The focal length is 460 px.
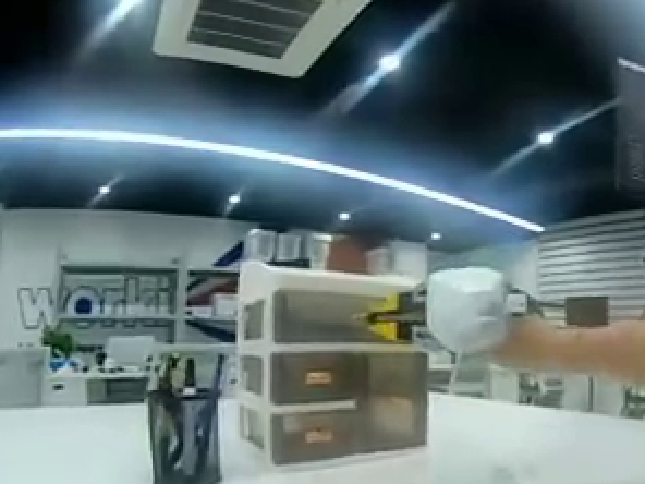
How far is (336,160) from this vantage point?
4418mm

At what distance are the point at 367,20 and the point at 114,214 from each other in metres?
3.887

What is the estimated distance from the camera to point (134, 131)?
349.9 cm

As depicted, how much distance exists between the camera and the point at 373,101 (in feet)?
11.329

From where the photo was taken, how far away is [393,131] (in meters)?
3.868

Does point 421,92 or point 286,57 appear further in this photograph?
point 421,92

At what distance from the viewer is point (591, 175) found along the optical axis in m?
4.040

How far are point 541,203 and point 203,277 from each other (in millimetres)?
3976

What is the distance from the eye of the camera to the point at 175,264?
5.199m

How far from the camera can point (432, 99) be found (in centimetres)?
333.1

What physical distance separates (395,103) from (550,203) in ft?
8.409

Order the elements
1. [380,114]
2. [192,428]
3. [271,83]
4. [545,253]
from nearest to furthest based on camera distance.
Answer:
[192,428] → [271,83] → [380,114] → [545,253]

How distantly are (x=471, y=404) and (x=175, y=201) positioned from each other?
4.923 meters

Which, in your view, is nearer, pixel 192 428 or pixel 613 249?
pixel 192 428

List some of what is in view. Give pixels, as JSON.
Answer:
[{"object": "black mesh pen holder", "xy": [184, 439]}]

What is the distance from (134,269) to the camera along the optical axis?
16.590 feet

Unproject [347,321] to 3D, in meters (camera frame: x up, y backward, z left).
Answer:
(-0.095, -0.548, -0.030)

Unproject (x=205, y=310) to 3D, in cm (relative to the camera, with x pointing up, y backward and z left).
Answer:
(-69.7, -509.2, 133.4)
